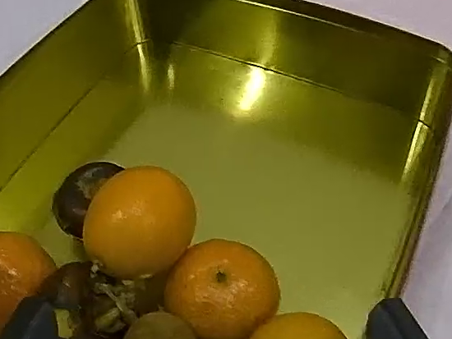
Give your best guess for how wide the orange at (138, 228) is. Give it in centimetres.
3.5 cm
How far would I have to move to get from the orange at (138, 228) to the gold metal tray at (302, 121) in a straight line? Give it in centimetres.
11.2 cm
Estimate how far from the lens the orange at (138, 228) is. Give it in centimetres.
15.8 cm
